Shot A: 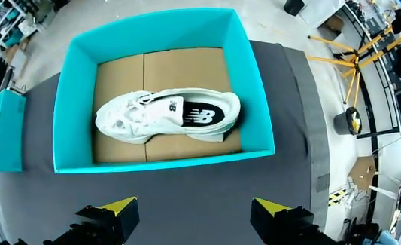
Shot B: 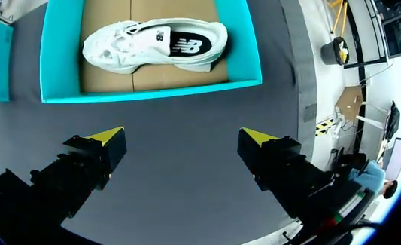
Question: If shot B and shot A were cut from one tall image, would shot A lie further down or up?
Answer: up

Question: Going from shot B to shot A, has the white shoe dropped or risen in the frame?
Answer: dropped

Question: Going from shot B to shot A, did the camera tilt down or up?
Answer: up

